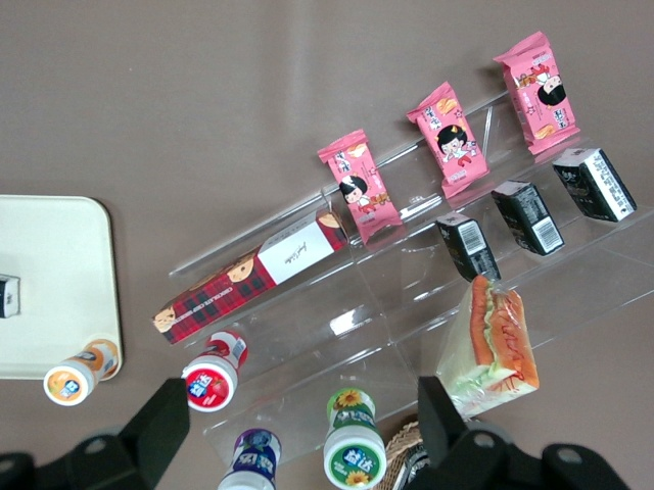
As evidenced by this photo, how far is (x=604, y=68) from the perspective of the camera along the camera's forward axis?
0.490m

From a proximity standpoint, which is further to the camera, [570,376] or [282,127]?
[570,376]

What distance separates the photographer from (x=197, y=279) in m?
0.544

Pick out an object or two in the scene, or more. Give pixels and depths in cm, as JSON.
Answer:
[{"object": "red-capped cup", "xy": [211, 383], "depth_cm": 39.1}]

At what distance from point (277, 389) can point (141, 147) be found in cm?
38.1

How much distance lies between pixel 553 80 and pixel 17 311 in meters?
0.759

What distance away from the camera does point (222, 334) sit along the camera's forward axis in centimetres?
45.8

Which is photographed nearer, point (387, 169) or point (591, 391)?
point (387, 169)

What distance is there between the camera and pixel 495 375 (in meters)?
0.299

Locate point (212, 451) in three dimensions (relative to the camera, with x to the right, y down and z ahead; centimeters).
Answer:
(-18.2, 31.4, 59.4)

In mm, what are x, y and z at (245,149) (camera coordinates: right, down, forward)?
(-112, -126, 514)

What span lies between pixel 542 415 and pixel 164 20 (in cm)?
75.6

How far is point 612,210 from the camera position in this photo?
15.08 inches

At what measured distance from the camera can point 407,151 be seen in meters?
0.511

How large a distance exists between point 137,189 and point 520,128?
1.671 feet

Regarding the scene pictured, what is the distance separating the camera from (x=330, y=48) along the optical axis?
489 mm

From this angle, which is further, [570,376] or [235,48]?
[570,376]

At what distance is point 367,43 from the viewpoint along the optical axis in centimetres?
48.7
